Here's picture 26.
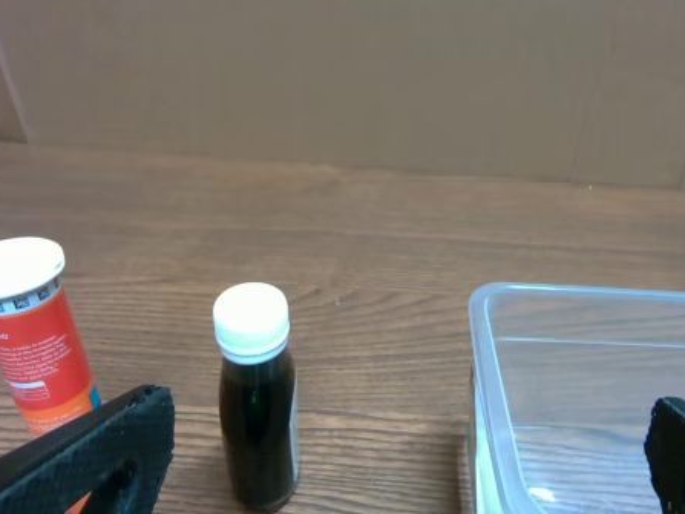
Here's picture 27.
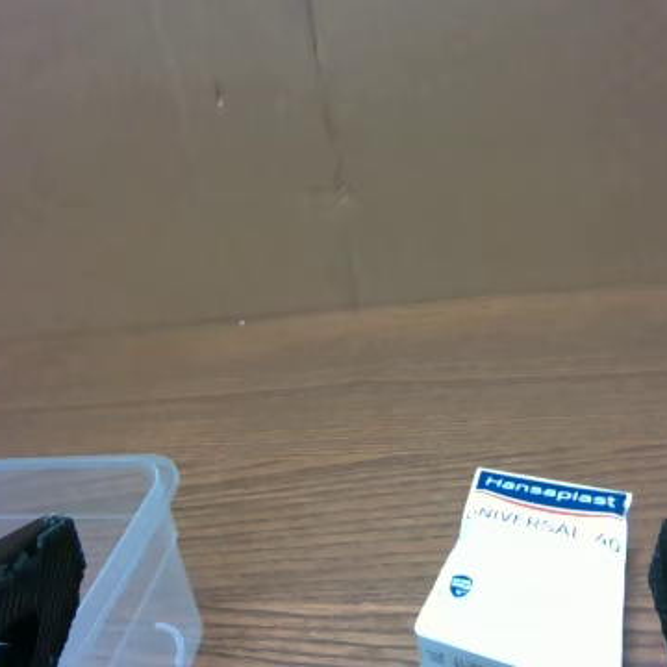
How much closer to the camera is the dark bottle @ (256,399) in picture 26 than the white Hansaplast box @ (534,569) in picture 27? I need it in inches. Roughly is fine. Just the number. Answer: 2
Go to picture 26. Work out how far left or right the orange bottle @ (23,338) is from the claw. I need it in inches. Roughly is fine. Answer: left by 5
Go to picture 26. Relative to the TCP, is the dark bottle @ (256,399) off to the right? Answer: Nope
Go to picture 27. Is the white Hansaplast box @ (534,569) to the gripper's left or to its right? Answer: right
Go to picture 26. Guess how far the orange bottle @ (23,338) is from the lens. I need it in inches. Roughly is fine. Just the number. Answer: 7
